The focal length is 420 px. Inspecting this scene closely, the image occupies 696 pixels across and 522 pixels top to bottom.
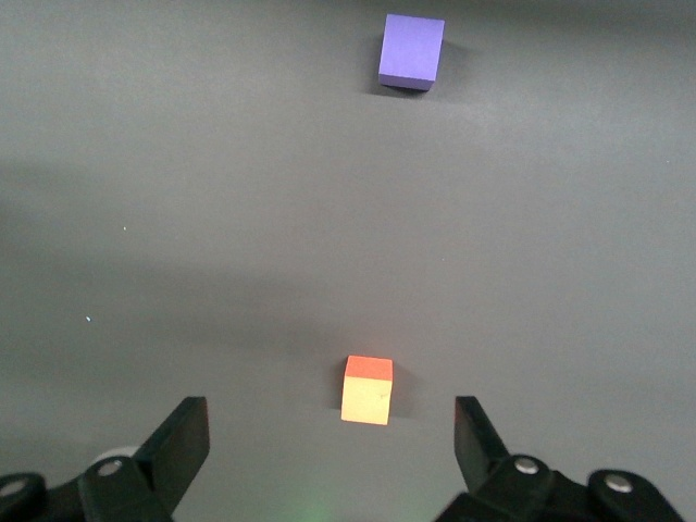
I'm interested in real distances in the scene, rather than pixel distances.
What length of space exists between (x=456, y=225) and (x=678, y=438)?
0.423 meters

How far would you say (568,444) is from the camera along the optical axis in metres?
0.580

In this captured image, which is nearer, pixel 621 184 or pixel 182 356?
pixel 621 184

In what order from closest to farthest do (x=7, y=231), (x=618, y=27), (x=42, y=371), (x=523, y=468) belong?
(x=523, y=468) < (x=618, y=27) < (x=7, y=231) < (x=42, y=371)

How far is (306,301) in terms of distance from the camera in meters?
0.568

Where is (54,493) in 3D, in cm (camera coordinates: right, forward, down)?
(-7.5, 10.6, 5.9)

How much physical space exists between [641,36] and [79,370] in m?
0.852

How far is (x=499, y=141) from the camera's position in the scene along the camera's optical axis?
50.6 centimetres

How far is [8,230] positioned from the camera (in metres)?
0.580

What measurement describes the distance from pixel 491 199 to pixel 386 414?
301 mm

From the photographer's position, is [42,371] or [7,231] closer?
[7,231]

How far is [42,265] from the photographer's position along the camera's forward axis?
58.8cm

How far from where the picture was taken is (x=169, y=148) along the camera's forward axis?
1.770 ft

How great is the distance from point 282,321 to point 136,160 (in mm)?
285

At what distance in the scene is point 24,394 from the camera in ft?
2.079

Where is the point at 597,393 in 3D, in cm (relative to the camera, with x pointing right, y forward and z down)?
(33.2, 56.2, 17.6)

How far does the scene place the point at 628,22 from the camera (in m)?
0.470
